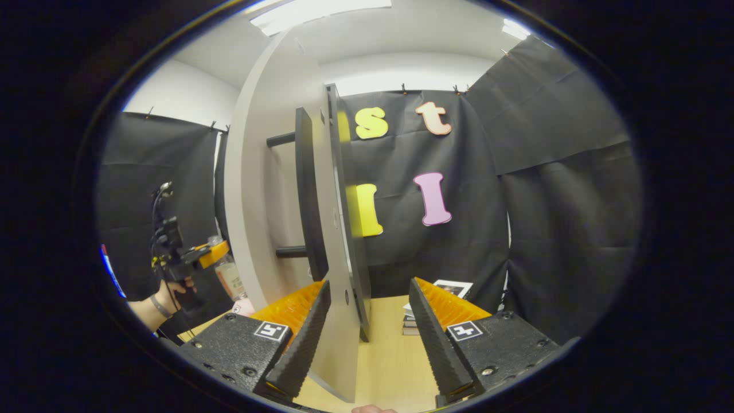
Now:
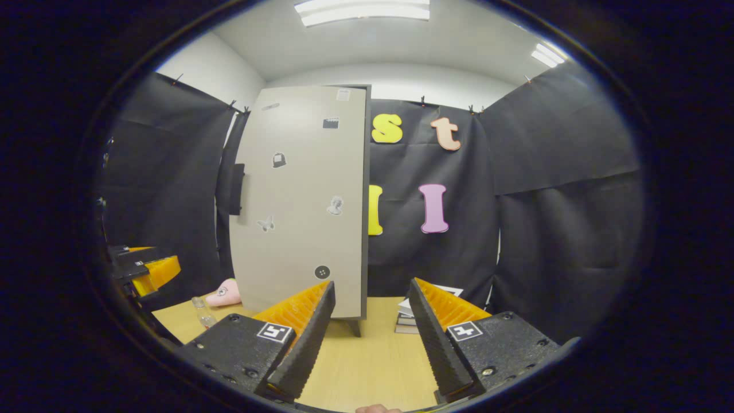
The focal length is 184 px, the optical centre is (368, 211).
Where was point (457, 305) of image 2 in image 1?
on the gripper
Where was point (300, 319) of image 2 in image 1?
on the gripper
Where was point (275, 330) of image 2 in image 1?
on the gripper
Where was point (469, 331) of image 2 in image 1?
on the gripper
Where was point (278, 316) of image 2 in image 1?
on the gripper
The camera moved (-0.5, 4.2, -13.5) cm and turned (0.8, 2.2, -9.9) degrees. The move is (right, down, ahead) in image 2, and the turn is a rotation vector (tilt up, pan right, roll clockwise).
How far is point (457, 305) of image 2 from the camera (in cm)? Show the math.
In image 1: it moves with the camera, so can't triangulate
Depth by eye ≈ 9.3 cm
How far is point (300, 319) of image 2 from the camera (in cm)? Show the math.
In image 1: it moves with the camera, so can't triangulate
Depth by eye ≈ 8.6 cm
